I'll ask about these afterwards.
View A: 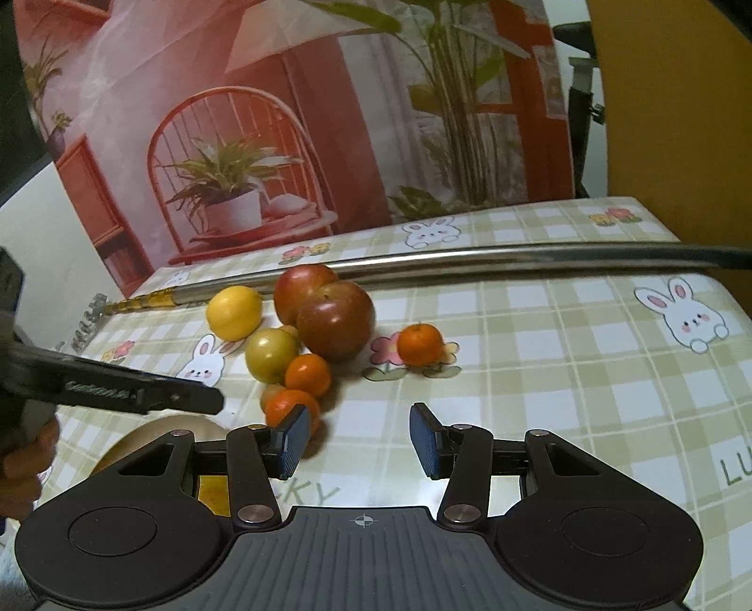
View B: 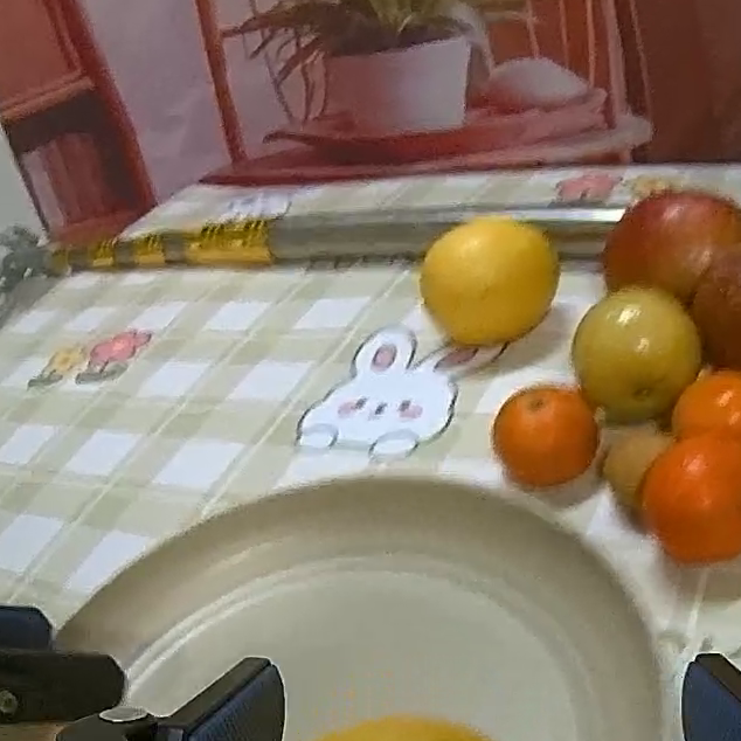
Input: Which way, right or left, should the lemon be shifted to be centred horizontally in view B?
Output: left
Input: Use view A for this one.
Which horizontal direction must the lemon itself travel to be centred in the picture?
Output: right
